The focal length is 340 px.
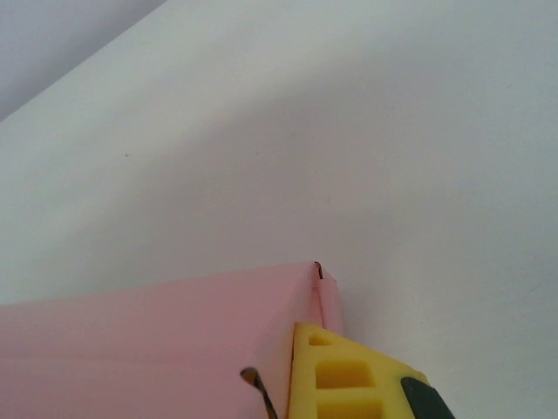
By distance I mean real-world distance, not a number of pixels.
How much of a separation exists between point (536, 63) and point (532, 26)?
0.077 feet

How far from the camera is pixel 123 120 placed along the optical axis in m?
0.31

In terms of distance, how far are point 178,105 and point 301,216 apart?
15.8cm

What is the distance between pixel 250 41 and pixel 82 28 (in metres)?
0.24

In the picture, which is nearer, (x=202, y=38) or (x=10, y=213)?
(x=202, y=38)

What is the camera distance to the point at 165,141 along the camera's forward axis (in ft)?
0.91

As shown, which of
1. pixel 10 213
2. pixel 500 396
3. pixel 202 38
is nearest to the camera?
pixel 500 396

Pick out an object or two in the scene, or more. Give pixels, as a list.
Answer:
- pink wall (158, 341)

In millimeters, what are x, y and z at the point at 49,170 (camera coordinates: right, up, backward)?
(-235, 39, -343)

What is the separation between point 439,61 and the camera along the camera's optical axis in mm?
195

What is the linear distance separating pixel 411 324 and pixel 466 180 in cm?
7.6

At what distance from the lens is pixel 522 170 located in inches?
6.27

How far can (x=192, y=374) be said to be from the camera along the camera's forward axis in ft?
0.22

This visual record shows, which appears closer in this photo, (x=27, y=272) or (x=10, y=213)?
(x=27, y=272)

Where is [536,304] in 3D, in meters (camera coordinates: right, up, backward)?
(0.107, -0.040, -0.141)

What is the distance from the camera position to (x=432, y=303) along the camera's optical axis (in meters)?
0.16

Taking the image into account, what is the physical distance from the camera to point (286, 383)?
6.8cm

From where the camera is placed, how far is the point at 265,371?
0.07m
